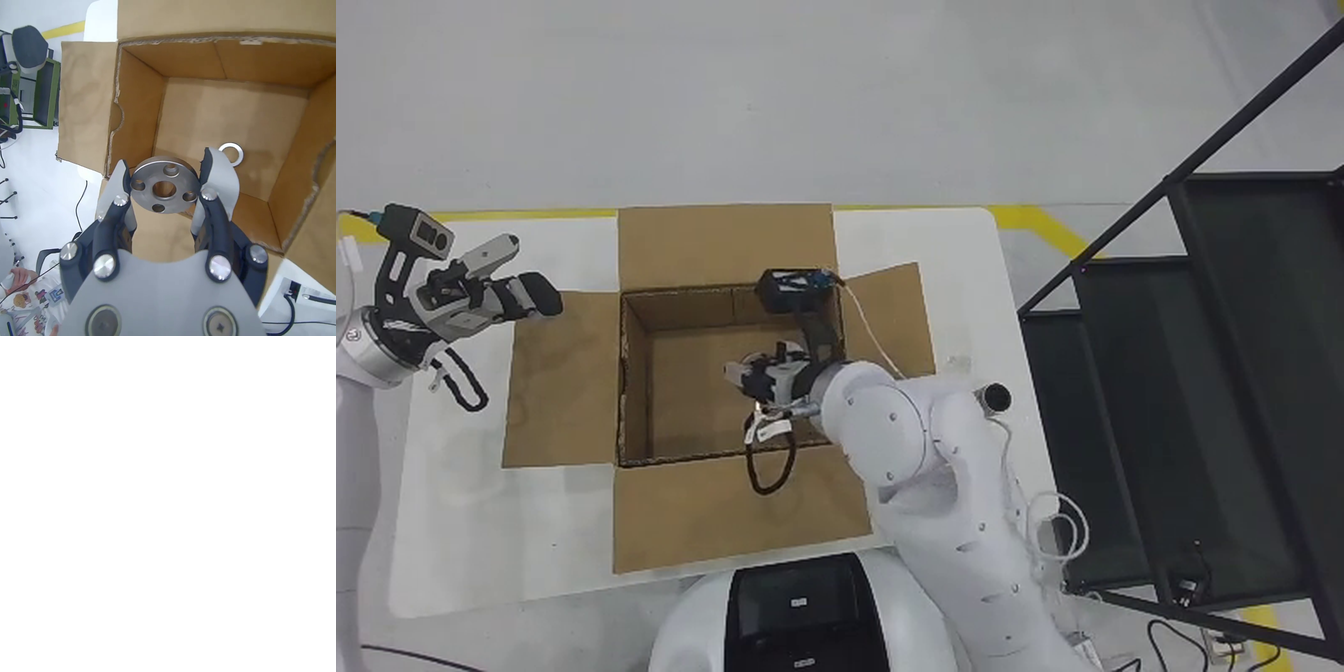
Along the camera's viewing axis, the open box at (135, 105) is 29.4 cm out.
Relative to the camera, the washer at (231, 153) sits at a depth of 31.8 cm.
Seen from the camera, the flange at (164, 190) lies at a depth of 11.8 cm.
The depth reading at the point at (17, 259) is 256.6 cm.
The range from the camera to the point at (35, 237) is 218.0 cm.
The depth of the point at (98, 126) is 26.6 cm.
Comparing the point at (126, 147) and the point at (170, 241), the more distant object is the point at (126, 147).
